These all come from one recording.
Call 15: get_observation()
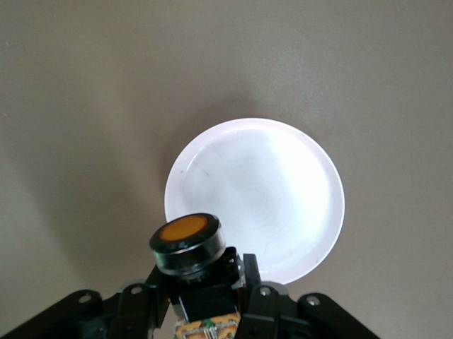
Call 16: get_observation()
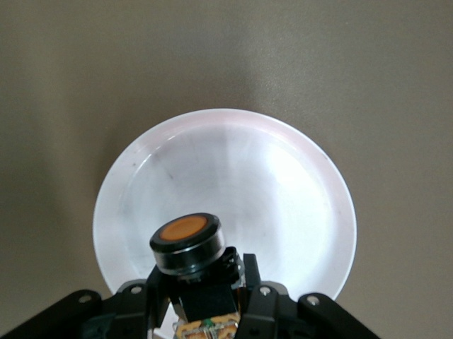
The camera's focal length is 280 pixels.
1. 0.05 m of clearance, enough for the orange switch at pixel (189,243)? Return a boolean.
true
